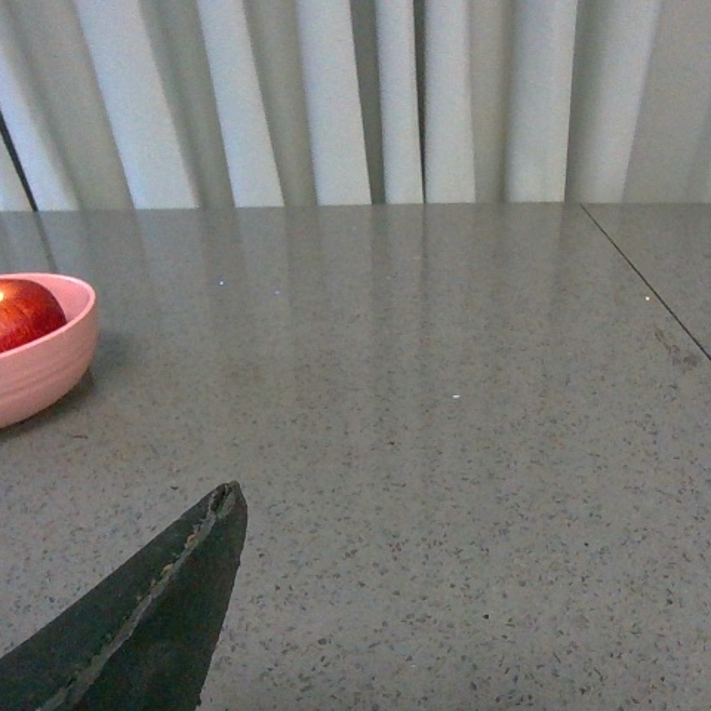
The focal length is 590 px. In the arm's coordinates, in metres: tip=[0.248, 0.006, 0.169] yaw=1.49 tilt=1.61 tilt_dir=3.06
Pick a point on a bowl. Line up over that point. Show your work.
Bowl: at (11, 384)
Where the gripper would land: below the image
Gap right in the image: about -0.219 m
Gap up in the image: about 0.179 m
Image right, in the arm's axes = (cos(yaw), sin(yaw)) = (cos(1.49), sin(1.49)) = (0.081, 0.997)
Image up, in the arm's axes = (-sin(yaw), cos(yaw)) = (-0.997, 0.081)
Move = gap right * image right + gap up * image up = -0.219 * (0.081, 0.997) + 0.179 * (-0.997, 0.081) = (-0.196, -0.204) m
Goal = tip + move = (0.248, 0.006) + (-0.196, -0.204) = (0.052, -0.198) m
Length of the move = sqrt((-0.196)^2 + (-0.204)^2) = 0.283 m
Lined up already (within 0.02 m)? 0.283 >= 0.02, so no
